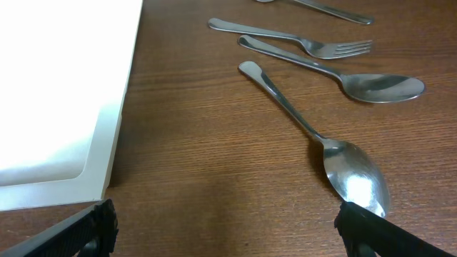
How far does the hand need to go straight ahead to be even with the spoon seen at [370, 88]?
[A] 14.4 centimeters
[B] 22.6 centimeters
[A] 14.4 centimeters
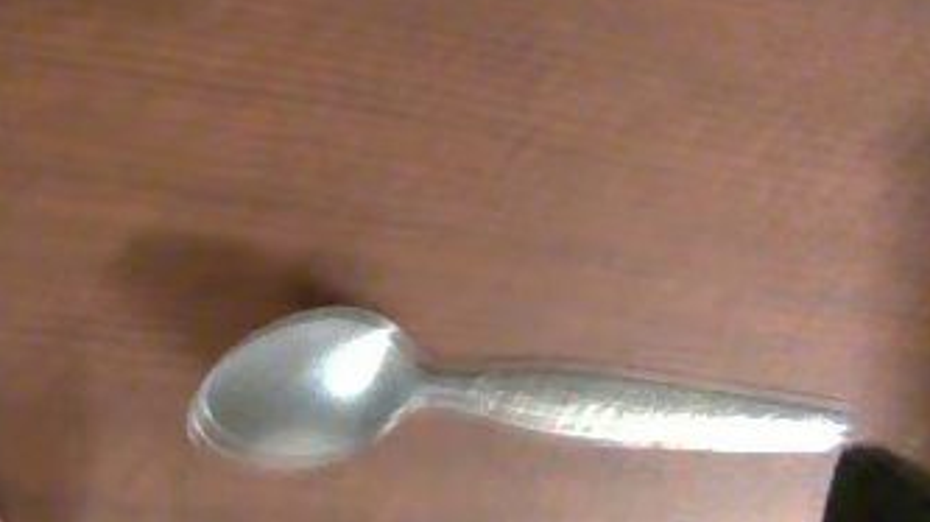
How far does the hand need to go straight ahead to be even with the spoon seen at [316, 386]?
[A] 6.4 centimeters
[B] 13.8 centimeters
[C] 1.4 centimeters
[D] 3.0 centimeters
[A] 6.4 centimeters
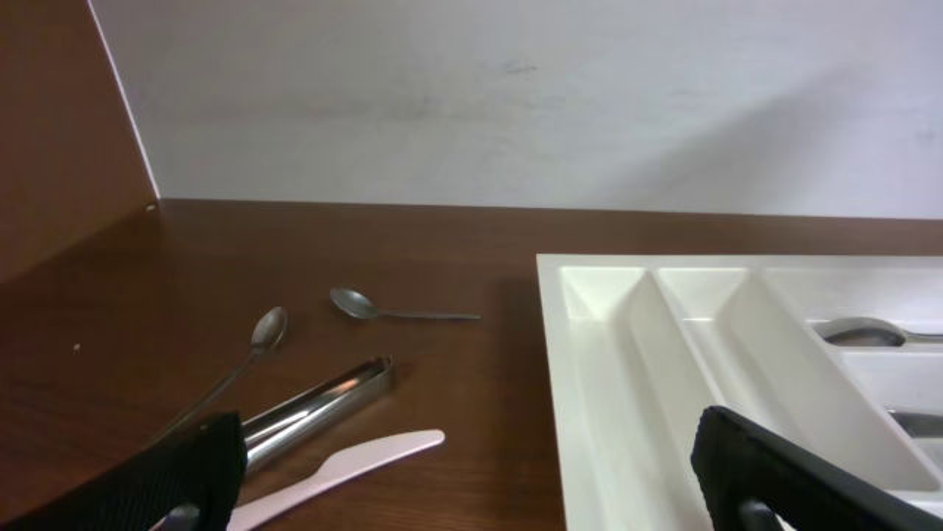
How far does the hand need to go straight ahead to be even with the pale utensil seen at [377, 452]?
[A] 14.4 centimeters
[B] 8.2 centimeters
[A] 14.4 centimeters
